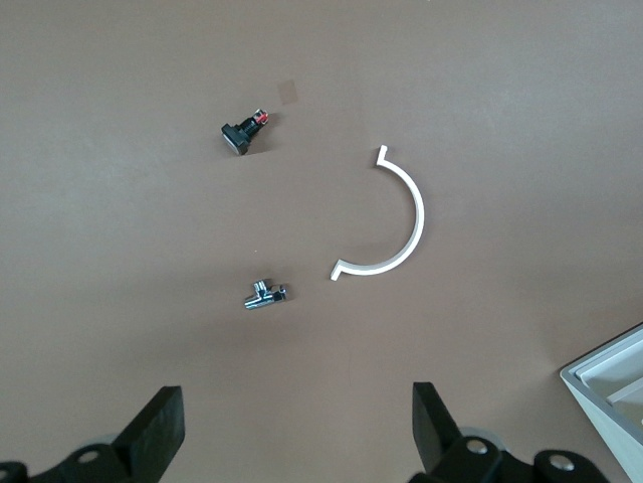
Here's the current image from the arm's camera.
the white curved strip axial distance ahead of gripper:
380 millimeters
